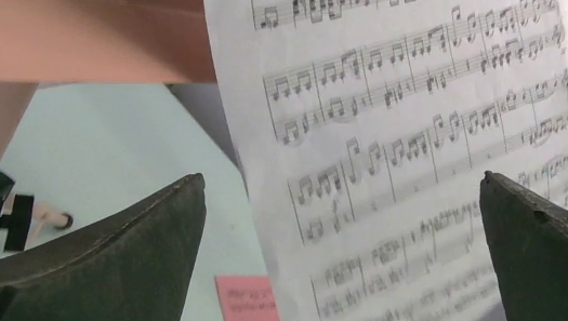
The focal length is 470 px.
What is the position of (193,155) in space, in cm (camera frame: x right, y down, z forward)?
(-14.9, -1.1, 81.4)

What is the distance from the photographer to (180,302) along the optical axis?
136 millimetres

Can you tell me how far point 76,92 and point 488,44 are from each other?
0.681 metres

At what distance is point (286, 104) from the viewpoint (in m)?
0.167

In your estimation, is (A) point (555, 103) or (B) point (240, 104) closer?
(B) point (240, 104)

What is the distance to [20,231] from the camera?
0.305 m

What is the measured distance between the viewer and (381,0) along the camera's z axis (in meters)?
0.175

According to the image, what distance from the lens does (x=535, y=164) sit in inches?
8.94

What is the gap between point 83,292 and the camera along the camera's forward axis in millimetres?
89

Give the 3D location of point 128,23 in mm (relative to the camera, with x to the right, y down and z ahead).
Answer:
(-53, -48, 166)

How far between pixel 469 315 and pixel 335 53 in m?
0.154

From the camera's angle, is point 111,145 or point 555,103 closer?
point 555,103

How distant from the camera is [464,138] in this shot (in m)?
0.207

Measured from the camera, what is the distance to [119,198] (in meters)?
0.673

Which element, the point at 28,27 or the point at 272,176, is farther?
the point at 272,176

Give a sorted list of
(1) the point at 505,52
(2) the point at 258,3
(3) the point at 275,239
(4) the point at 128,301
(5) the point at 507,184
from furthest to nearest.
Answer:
(1) the point at 505,52, (3) the point at 275,239, (2) the point at 258,3, (5) the point at 507,184, (4) the point at 128,301

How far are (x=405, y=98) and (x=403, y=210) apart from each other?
0.048 metres

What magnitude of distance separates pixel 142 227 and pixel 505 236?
9.2 cm

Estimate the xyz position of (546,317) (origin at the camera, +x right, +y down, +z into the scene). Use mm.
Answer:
(57, 34, 97)

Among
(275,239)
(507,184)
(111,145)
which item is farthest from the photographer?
(111,145)

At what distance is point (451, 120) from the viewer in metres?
0.202

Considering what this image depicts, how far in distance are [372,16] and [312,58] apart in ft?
0.104

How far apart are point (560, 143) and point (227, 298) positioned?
0.528 meters
